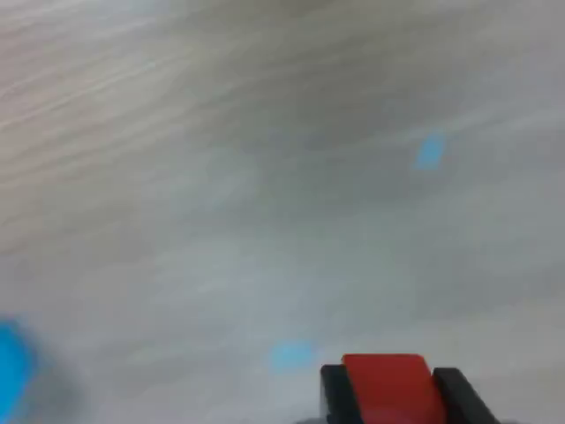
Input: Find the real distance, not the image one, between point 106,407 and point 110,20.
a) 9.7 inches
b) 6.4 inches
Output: a
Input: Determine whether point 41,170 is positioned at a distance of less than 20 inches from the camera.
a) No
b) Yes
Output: b
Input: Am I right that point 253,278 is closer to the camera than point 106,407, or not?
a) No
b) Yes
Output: b
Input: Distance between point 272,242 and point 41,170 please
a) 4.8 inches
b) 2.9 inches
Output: a
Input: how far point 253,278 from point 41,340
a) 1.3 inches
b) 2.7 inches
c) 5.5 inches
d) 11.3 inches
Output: c
